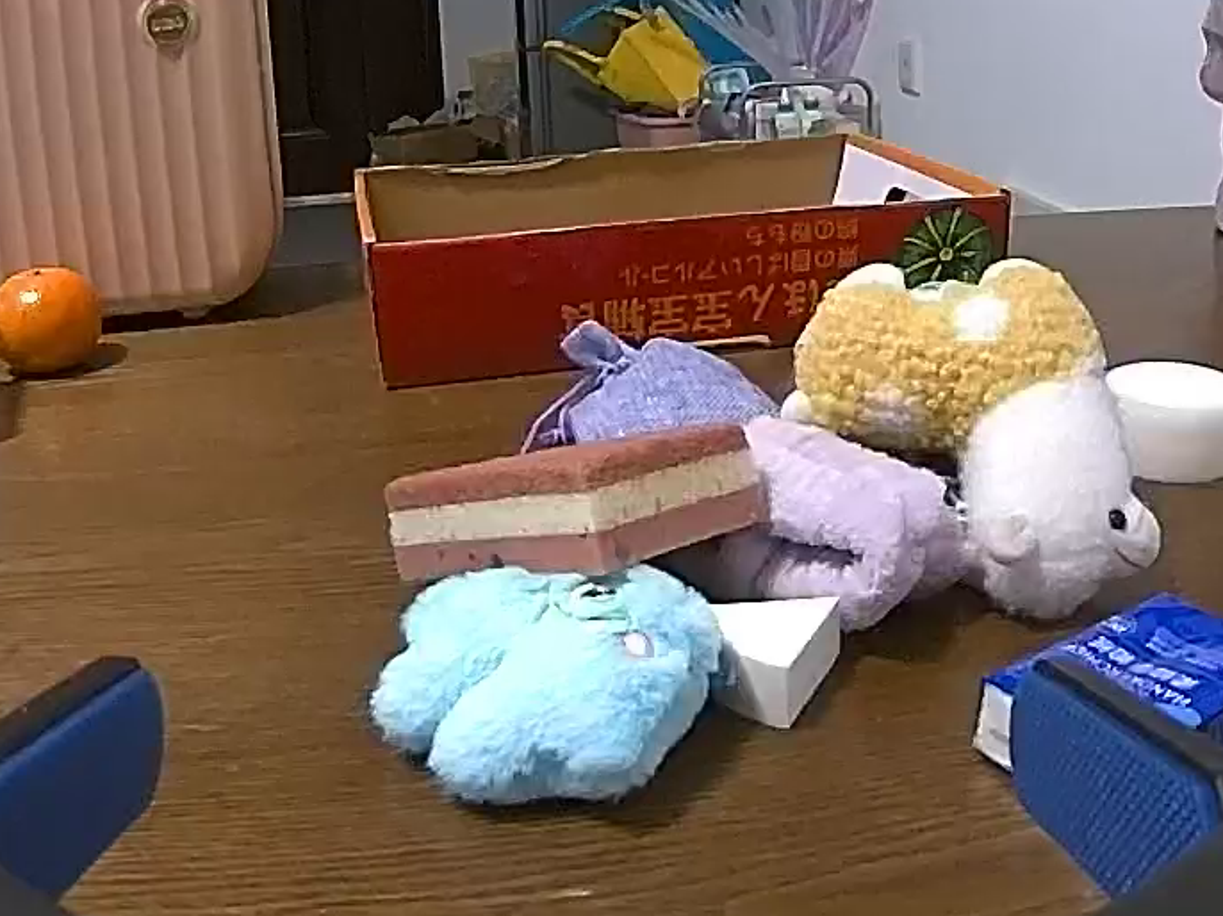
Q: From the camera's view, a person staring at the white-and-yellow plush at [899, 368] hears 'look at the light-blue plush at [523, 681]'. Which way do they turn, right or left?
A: left
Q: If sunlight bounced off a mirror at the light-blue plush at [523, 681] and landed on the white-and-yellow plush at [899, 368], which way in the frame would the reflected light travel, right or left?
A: right
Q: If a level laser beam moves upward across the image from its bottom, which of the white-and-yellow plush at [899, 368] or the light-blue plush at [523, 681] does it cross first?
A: the light-blue plush
